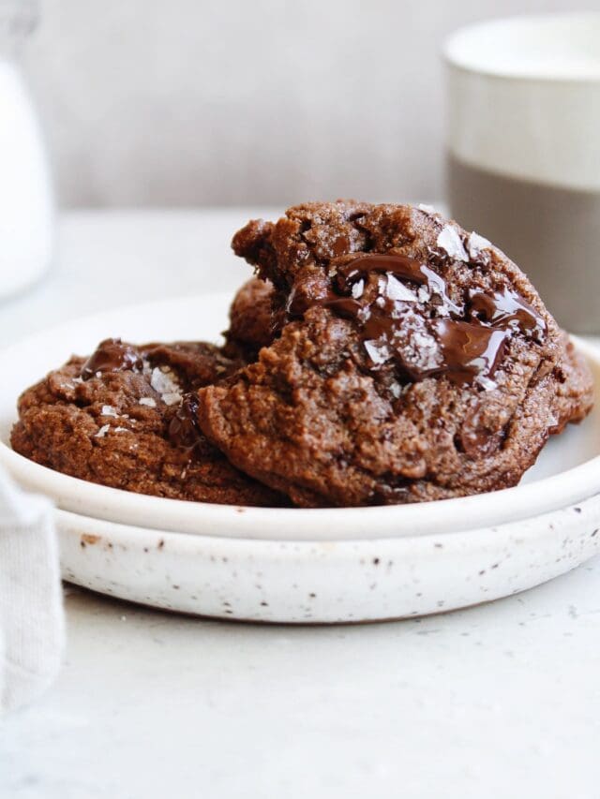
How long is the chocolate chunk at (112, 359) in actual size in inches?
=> approx. 0.6 inches
